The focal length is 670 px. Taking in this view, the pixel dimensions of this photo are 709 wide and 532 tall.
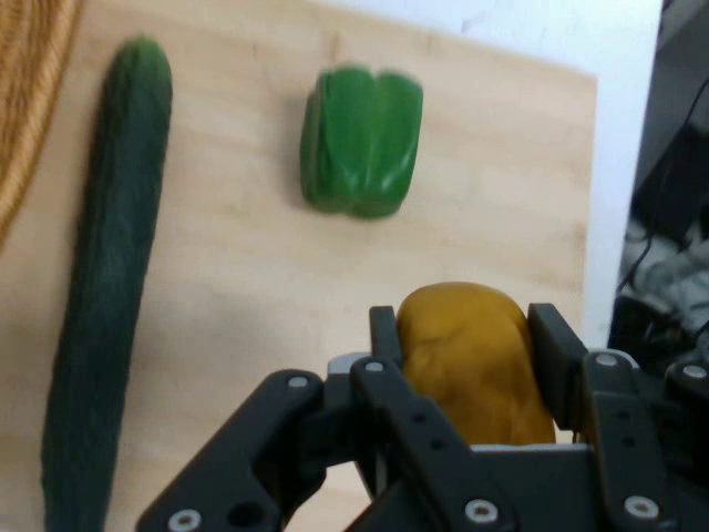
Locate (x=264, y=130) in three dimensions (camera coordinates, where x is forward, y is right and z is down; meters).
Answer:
(0.414, -0.056, -0.083)

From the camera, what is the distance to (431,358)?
0.174 meters

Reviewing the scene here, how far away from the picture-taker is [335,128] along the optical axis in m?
0.361

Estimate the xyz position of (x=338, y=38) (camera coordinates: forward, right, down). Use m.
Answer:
(0.444, -0.011, -0.150)

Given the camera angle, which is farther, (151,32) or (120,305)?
(151,32)

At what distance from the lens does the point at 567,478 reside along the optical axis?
0.111 metres

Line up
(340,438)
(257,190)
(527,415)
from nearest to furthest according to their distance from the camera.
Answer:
(340,438) < (527,415) < (257,190)

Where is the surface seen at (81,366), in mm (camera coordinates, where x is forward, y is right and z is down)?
(327, -133, 49)

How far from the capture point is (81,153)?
1.262 feet

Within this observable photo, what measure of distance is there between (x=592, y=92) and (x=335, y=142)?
215mm

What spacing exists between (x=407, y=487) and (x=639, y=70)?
46.9 centimetres

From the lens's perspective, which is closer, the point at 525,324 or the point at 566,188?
the point at 525,324

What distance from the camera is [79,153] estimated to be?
38.4 centimetres

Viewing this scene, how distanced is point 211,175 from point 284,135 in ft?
0.172

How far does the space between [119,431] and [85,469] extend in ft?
0.084

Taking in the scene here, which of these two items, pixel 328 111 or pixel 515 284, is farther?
pixel 515 284

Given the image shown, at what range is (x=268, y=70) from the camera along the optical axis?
0.427m

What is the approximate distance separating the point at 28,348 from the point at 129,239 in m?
0.075

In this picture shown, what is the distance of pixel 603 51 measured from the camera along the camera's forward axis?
1.608ft

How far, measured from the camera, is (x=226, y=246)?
0.387 meters

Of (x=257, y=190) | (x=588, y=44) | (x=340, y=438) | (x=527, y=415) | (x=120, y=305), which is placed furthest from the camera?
(x=588, y=44)

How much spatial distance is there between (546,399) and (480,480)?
0.264 ft

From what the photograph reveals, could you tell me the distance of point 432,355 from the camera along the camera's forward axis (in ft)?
0.571
